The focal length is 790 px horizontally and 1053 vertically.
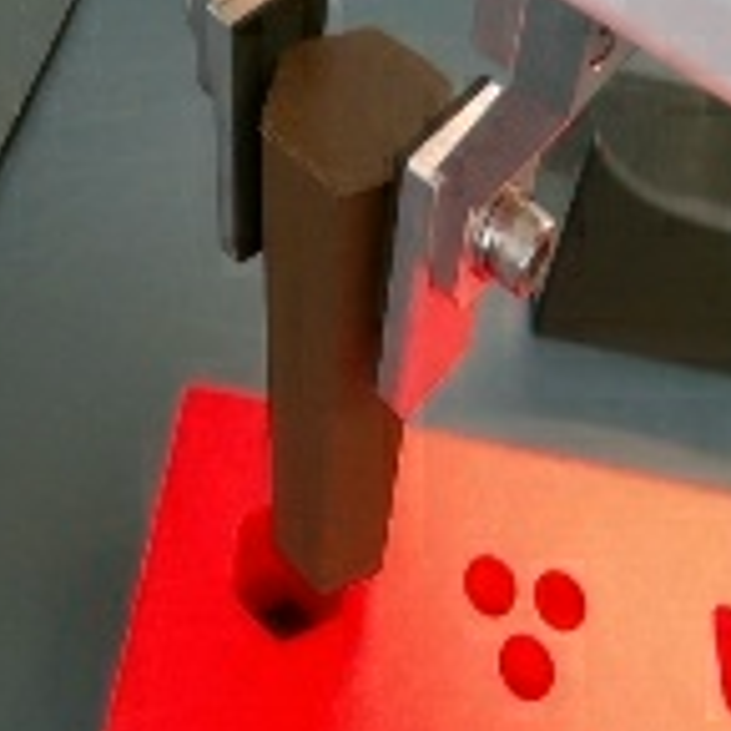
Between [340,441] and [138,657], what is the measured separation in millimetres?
85

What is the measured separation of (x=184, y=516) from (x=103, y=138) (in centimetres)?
20.5

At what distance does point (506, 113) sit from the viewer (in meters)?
0.109

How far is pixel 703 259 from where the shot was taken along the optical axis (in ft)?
1.051

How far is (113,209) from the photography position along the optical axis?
1.167 ft

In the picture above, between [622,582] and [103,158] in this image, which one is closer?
[622,582]

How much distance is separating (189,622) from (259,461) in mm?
45

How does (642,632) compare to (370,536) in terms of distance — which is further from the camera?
(642,632)

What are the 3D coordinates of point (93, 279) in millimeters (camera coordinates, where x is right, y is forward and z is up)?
(-117, 332, 28)

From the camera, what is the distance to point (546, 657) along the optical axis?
22.1 centimetres

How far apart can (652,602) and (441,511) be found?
0.208ft

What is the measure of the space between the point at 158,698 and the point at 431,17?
13.93 inches

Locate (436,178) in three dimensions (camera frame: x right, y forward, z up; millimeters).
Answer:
(9, 111, 19)

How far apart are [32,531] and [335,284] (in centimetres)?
18.8

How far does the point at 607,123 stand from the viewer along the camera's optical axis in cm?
39.3

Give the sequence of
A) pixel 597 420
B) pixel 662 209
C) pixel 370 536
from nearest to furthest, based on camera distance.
pixel 370 536 < pixel 662 209 < pixel 597 420

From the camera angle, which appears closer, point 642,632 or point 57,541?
point 642,632

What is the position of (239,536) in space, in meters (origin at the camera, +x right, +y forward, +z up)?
(-0.037, 0.227, -0.038)

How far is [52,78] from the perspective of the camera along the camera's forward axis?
1.308ft

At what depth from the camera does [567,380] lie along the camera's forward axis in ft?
1.118

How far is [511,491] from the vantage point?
24.6cm

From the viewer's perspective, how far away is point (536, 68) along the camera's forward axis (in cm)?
10.4

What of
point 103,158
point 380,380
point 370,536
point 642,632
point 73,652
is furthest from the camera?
point 103,158
